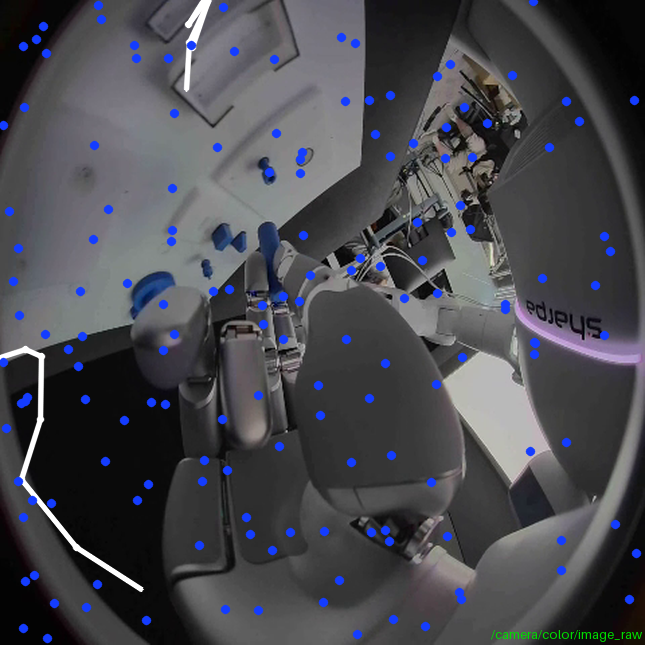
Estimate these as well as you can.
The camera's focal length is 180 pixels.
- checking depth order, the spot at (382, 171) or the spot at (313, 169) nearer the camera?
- the spot at (313, 169)
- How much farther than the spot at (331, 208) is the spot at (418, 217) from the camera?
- 36.0 inches
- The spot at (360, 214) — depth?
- 18.8 inches
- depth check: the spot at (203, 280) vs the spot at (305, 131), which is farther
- the spot at (203, 280)
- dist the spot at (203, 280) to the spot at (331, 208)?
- 10.7 inches
